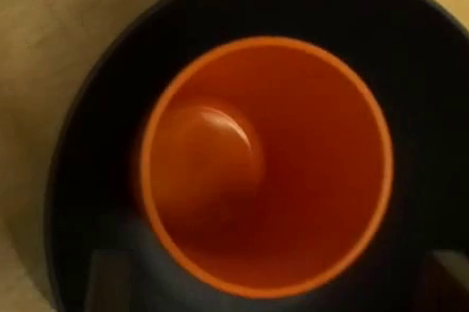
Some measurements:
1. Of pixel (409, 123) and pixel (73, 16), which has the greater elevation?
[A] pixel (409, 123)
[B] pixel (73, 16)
[A] pixel (409, 123)
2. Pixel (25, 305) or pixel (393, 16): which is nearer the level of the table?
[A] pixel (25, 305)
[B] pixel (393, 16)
[A] pixel (25, 305)
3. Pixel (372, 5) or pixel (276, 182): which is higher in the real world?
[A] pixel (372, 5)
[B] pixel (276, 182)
[A] pixel (372, 5)
